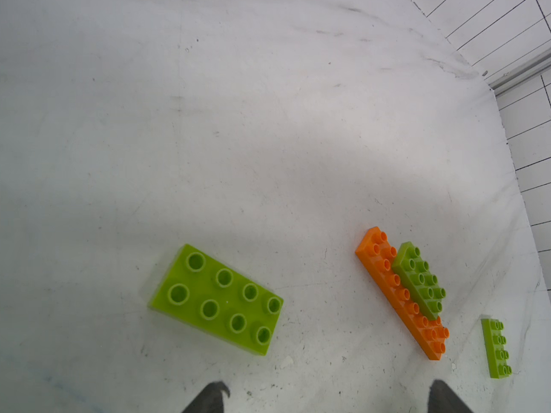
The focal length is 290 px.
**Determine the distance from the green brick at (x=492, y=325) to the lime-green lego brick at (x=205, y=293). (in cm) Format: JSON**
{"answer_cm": 36}

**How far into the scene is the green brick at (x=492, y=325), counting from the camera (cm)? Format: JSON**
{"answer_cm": 36}

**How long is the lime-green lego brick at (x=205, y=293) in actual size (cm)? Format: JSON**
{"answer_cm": 6}

